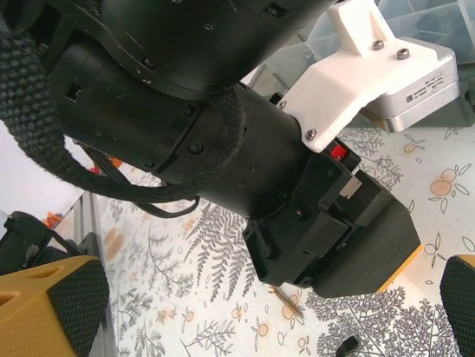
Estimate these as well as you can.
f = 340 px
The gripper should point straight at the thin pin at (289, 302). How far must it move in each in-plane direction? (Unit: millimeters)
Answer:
11 right, then 134 down
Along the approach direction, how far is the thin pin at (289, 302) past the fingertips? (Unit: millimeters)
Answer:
100
